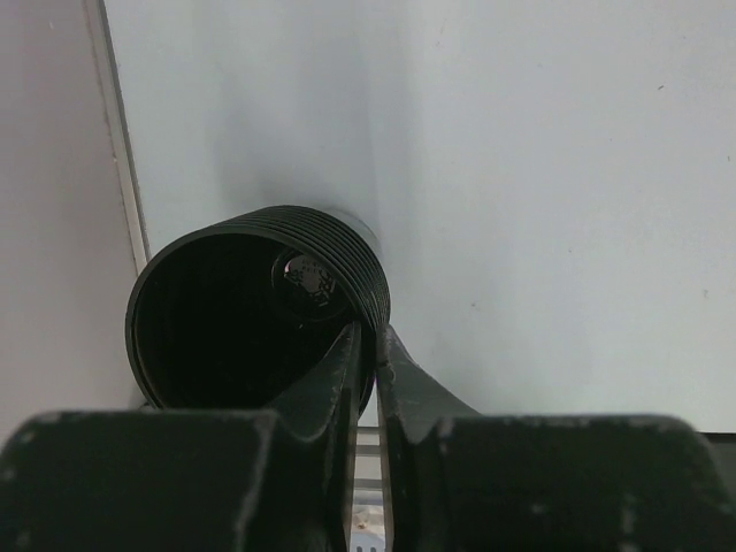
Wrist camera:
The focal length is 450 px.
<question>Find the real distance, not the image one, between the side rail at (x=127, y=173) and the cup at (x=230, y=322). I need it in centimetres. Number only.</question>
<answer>15.8</answer>
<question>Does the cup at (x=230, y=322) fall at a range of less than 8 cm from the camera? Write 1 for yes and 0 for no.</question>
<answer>0</answer>
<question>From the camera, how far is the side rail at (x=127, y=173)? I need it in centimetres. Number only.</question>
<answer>29.5</answer>
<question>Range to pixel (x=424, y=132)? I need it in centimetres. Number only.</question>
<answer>26.4</answer>
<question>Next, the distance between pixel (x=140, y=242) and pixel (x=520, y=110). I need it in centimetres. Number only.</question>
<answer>25.9</answer>
